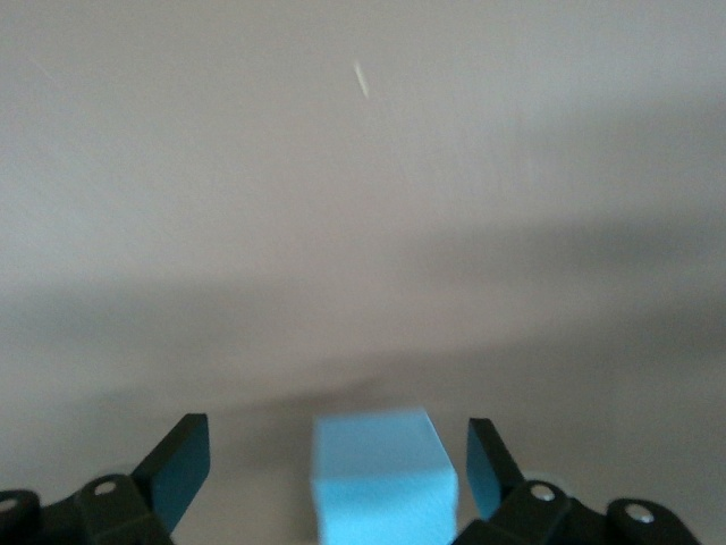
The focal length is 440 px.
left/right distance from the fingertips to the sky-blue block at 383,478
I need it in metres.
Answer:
Right 0.017 m
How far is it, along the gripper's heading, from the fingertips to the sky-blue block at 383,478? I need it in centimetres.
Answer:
0.8 cm
